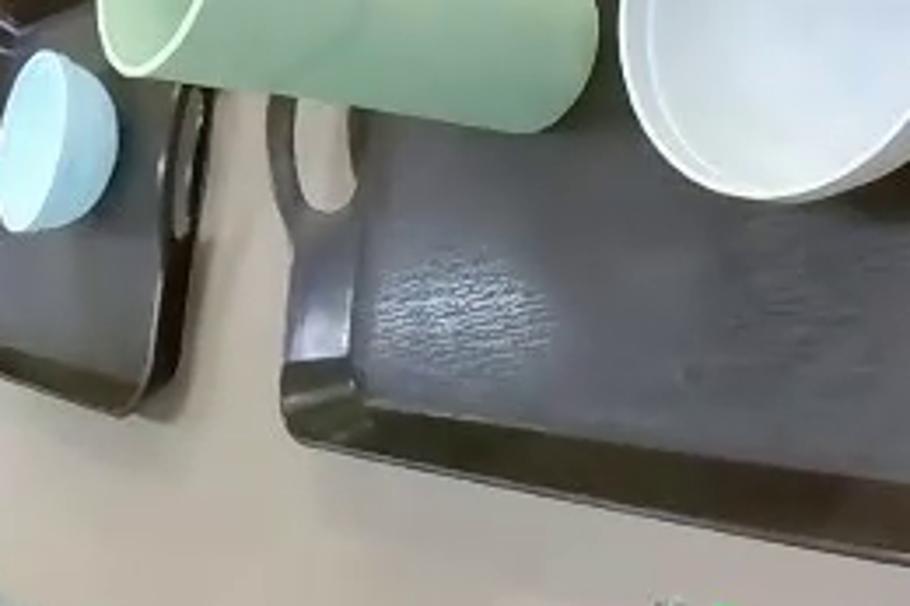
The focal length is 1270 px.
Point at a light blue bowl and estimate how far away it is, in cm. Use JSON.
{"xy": [61, 117], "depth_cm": 72.4}
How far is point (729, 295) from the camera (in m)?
0.379
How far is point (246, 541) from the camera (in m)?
0.613
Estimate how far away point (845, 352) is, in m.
0.341
